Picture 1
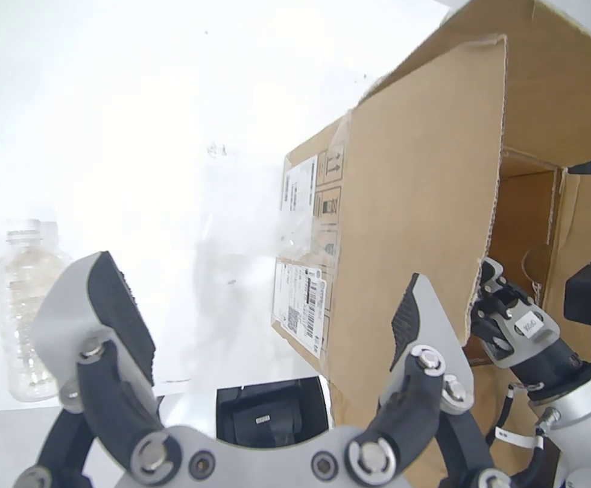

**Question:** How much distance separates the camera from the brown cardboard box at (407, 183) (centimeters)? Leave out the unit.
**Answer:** 17.9

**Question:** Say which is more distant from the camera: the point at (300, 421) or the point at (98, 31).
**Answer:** point at (300, 421)

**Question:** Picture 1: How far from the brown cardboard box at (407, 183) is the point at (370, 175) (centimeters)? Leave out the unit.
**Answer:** 3.6

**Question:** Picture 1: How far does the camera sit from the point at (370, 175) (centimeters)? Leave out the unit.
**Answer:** 20.9

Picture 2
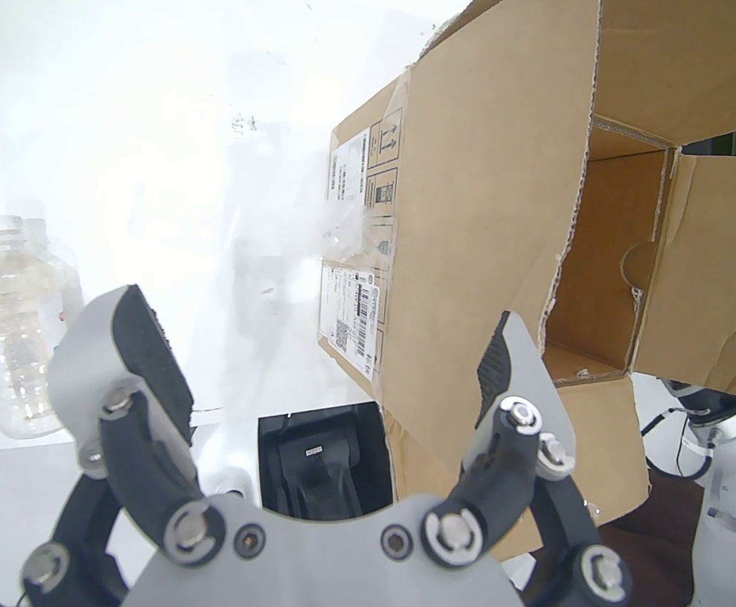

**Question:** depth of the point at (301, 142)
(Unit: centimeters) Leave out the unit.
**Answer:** 34.7

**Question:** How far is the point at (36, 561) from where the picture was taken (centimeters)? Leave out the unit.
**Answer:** 5.6

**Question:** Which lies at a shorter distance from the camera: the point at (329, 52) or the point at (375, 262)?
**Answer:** point at (375, 262)

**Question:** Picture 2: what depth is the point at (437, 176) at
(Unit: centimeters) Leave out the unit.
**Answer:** 18.8

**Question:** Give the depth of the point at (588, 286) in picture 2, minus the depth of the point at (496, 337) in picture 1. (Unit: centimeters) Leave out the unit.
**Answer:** 11.1

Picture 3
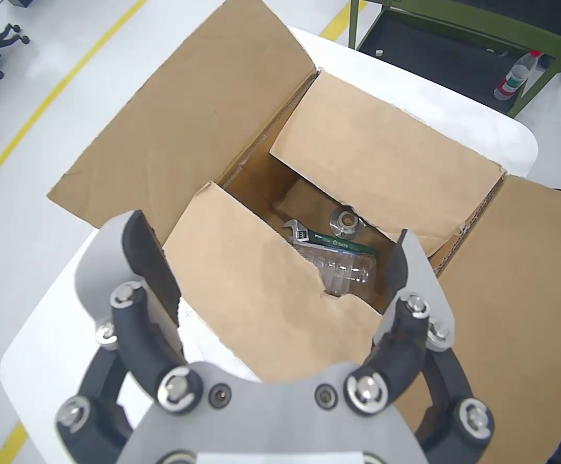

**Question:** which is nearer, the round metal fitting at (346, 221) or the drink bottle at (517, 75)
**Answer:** round metal fitting

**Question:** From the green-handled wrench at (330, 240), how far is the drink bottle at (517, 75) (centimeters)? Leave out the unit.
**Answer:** 100.6

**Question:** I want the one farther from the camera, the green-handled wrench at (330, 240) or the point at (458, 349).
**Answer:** green-handled wrench at (330, 240)

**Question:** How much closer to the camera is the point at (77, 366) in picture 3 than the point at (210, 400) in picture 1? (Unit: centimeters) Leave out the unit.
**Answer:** 21.3

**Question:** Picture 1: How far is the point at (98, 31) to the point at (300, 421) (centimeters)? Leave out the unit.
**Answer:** 97.0

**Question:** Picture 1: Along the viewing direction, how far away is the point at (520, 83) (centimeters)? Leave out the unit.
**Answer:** 21.3

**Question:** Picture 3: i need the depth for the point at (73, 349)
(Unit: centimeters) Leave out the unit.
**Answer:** 45.5

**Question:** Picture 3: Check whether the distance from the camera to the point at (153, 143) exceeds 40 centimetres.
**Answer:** nope

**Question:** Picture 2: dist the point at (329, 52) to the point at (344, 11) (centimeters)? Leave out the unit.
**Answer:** 4.5

